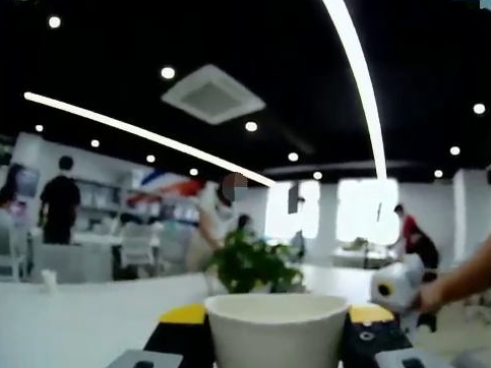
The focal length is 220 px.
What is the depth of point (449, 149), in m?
3.218
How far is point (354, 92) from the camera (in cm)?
237.5
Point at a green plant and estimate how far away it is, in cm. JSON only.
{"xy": [247, 262], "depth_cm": 75.1}
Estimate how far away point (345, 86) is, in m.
2.305
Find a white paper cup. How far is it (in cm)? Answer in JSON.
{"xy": [274, 341], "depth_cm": 7.2}
